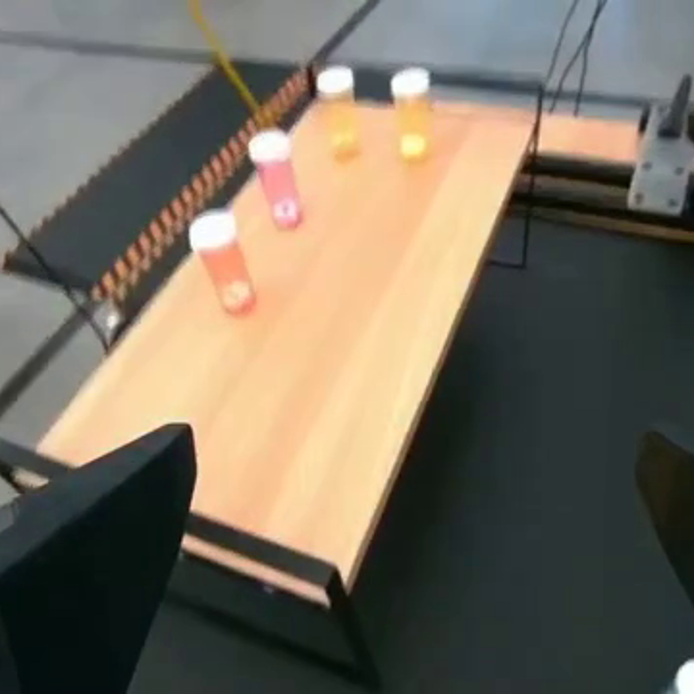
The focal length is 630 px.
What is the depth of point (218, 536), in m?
0.267
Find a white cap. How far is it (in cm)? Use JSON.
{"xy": [409, 83], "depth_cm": 44.1}
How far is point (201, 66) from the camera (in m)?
2.903
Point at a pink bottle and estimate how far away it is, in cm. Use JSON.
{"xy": [268, 143], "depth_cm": 40.8}
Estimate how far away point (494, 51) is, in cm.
265.2
